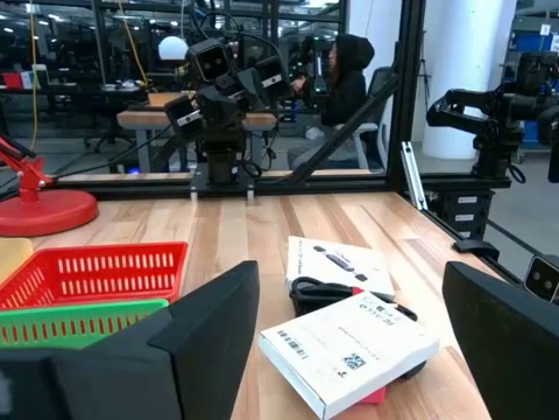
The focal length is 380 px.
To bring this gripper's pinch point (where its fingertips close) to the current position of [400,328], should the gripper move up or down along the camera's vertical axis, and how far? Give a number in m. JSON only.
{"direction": "down", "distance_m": 0.077}

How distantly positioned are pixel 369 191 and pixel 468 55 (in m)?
3.319

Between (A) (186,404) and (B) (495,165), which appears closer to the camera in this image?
(A) (186,404)

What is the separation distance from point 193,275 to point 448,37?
12.263 ft

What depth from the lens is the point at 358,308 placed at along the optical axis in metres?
0.325

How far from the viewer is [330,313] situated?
0.318 metres

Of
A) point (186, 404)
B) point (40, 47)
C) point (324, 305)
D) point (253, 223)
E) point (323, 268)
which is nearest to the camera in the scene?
point (186, 404)

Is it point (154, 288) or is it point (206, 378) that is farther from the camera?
point (154, 288)

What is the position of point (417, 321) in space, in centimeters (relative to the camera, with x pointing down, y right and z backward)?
(11.7, 14.5, -38.1)

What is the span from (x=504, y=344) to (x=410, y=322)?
0.251 metres

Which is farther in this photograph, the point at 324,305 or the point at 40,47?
the point at 40,47

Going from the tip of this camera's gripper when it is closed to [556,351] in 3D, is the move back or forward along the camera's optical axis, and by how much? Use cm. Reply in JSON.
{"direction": "back", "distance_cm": 4.9}

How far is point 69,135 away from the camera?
12.569ft

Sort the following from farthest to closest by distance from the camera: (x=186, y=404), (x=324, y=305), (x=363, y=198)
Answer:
(x=363, y=198), (x=324, y=305), (x=186, y=404)

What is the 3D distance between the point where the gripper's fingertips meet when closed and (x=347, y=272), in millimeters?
312

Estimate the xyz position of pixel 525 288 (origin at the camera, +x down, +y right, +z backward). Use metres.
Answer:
(0.092, 0.289, -0.411)

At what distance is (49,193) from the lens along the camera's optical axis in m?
0.685

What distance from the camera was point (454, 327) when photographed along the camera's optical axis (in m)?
0.094

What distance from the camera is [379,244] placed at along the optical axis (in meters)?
0.550

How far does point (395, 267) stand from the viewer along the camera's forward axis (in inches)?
19.00

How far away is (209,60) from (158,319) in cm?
54.4

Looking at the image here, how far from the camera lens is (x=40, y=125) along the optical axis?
12.544 feet

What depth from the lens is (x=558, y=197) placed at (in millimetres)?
2756

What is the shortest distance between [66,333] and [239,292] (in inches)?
11.56

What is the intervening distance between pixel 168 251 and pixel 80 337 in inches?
5.05

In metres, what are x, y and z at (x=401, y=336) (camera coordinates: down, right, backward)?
(0.101, 0.097, -0.290)

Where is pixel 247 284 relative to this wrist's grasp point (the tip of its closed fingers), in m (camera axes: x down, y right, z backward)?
(-0.002, -0.030, 0.013)
